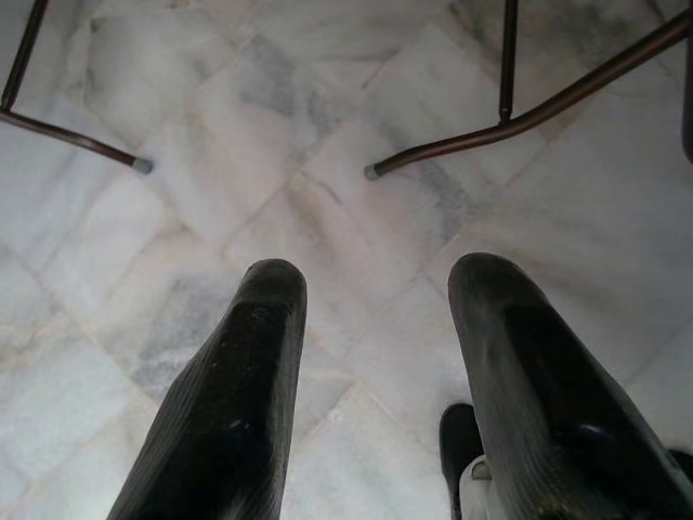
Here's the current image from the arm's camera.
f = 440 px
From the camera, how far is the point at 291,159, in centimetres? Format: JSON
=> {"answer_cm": 75.8}
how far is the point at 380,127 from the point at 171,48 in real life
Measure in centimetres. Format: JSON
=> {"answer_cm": 45.3}
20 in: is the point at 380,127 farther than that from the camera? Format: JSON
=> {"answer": true}
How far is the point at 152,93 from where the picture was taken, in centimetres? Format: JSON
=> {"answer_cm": 84.0}
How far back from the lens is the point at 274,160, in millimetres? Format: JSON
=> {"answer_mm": 762}
